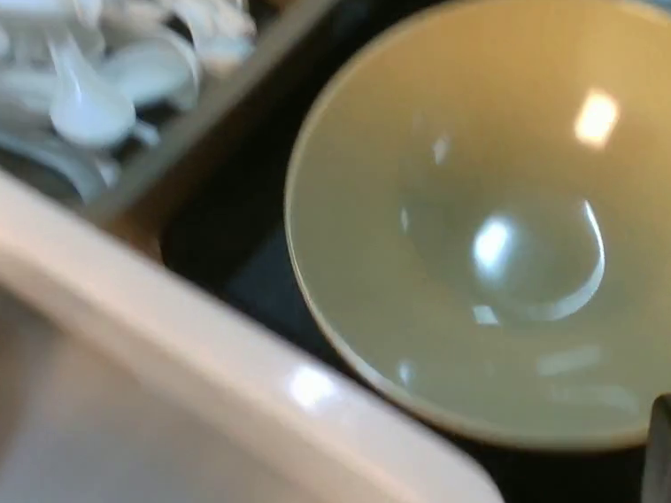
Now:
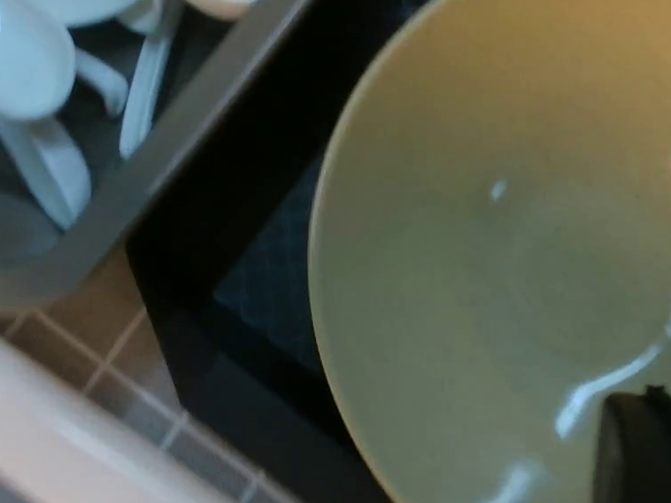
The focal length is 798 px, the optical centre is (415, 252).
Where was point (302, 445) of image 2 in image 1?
hidden
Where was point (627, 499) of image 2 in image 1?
on the gripper
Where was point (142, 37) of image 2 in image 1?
[183, 111]
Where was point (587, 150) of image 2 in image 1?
[524, 172]
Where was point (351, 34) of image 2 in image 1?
hidden
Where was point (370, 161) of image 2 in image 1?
[336, 146]
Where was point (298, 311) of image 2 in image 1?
[292, 305]
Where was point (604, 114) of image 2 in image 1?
[532, 139]
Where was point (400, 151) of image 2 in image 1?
[361, 146]
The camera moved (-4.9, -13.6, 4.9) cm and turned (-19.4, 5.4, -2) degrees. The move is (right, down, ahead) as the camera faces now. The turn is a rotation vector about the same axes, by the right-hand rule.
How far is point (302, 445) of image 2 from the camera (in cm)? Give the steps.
In image 1: hidden, so can't triangulate
Depth ≈ 30.1 cm
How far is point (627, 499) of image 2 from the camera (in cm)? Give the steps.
In image 1: it moves with the camera, so can't triangulate
Depth ≈ 10.3 cm
